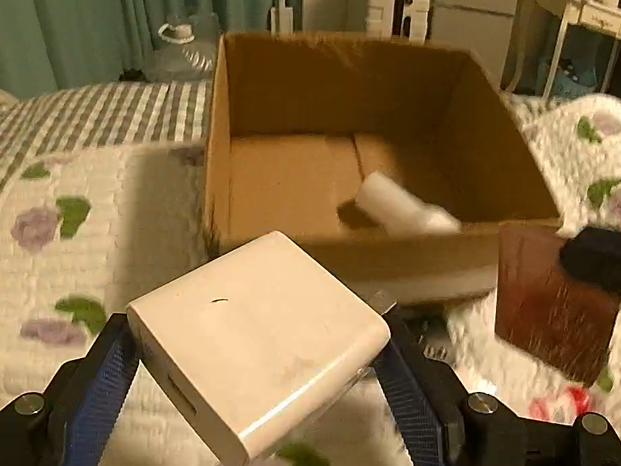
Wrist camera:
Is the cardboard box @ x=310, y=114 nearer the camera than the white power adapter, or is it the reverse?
The white power adapter
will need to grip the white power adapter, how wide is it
5.2 cm
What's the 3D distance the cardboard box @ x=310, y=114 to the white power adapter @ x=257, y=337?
29.5 cm
